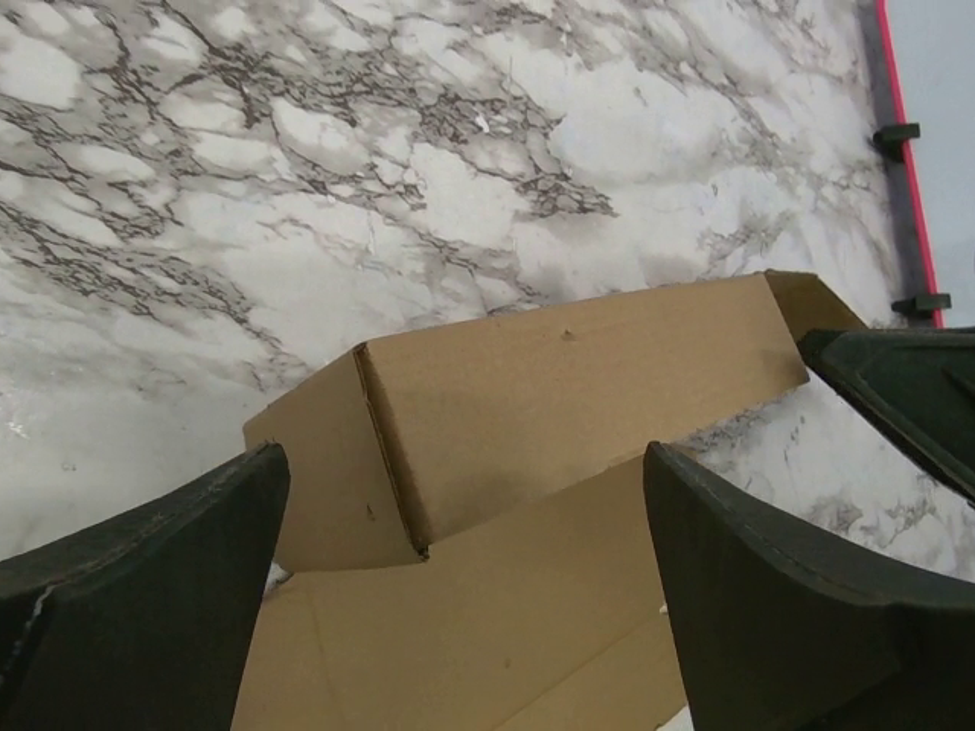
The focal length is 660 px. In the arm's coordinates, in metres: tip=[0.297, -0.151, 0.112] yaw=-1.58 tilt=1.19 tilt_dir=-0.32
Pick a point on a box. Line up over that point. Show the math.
Box: at (463, 616)
Where the gripper would land: (451, 457)
Error right in the picture ~ 0.071 m
Error up in the picture ~ -0.051 m
Picture right, in the arm's axes = (cos(yaw), sin(yaw)) = (cos(-1.58), sin(-1.58)) = (-0.009, -1.000)
Picture up, in the arm's axes = (-sin(yaw), cos(yaw)) = (1.000, -0.009)
Move = error right * picture right + error up * picture up = 0.071 * (-0.009, -1.000) + (-0.051) * (1.000, -0.009) = (-0.052, -0.071) m
New position = tip + move = (0.297, -0.151) + (-0.052, -0.071) = (0.245, -0.222) m
Distance to move = sqrt((-0.052)**2 + (-0.071)**2) = 0.088 m
Lined up before moving (within 0.02 m)? 0.088 >= 0.02, so no
